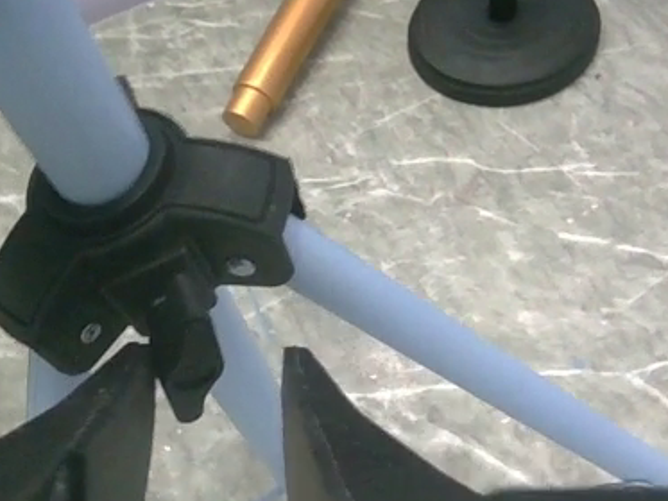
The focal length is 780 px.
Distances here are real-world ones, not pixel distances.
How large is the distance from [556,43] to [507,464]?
25.2 centimetres

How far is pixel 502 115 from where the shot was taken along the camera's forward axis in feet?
1.57

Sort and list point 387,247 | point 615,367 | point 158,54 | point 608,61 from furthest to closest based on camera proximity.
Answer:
1. point 158,54
2. point 608,61
3. point 387,247
4. point 615,367

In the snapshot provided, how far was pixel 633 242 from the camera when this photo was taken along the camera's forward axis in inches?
16.65

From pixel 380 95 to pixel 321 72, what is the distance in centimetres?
4.6

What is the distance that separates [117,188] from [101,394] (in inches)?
1.88

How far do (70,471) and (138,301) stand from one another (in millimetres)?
72

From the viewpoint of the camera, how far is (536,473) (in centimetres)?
36.8

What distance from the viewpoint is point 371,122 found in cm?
49.0

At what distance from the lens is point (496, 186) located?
0.45 meters

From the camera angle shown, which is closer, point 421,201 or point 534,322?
point 534,322

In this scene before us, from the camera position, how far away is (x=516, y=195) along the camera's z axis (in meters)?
0.45

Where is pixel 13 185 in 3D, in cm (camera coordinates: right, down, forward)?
(-22.0, -4.5, 51.1)

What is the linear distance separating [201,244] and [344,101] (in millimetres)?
365

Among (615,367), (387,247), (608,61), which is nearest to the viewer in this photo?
(615,367)

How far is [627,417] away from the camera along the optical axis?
1.234 feet

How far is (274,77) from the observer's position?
0.49 m

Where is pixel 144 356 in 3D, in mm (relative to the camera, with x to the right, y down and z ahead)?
(-33, 19, 133)

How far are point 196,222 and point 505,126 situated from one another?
35.6cm

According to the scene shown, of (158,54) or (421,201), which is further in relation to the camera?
(158,54)

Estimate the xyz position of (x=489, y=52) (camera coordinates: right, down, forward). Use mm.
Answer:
(91, -118, 482)

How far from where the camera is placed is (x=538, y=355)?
0.40 m
